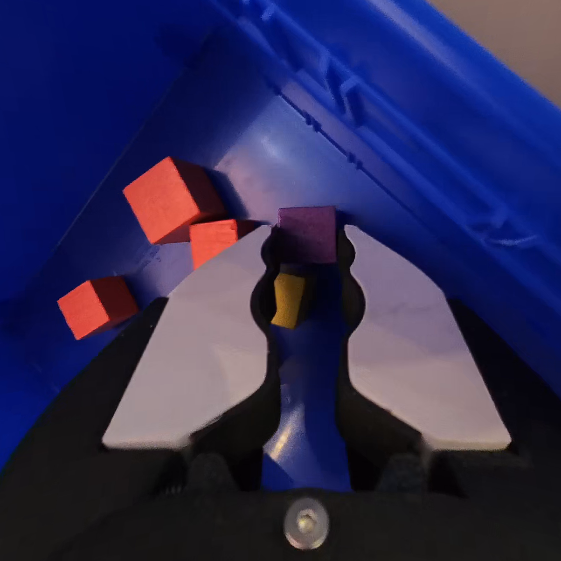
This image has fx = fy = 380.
The z-distance from the camera to the yellow cube at (287,298) is 14 cm.
By my estimate, the purple cube at (308,232) is 13 cm from the camera.
The point at (490,169) is at a depth of 6 cm.
From where the picture was taken, the blue box at (395,104) is about 7 cm away.
Looking through the camera, the point at (167,219) is about 15 cm away.
Seen from the camera, the point at (127,252) lies at a depth of 18 cm.
The point at (176,395) has a depth from the camera of 7 cm.
The estimated depth of the point at (113,141) from the camera is 17 cm.
